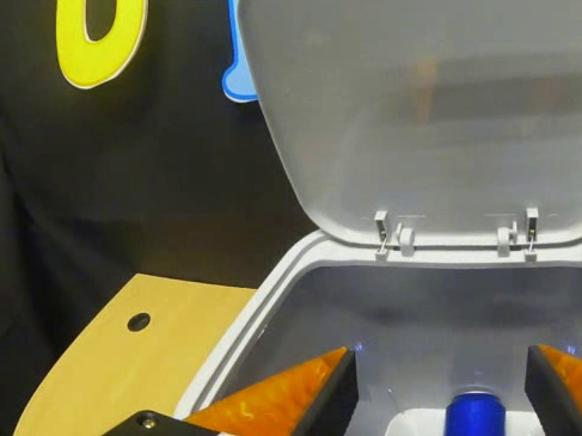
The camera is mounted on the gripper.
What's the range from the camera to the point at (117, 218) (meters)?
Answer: About 0.68 meters from the camera.
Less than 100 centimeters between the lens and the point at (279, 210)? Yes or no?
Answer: Yes.
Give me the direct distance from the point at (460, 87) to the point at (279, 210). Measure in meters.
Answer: It comes to 0.38 meters.
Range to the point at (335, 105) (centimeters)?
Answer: Looks like 18 centimeters.
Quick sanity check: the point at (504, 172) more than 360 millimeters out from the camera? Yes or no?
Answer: No.
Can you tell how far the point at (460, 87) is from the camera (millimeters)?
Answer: I'd estimate 145 millimeters.
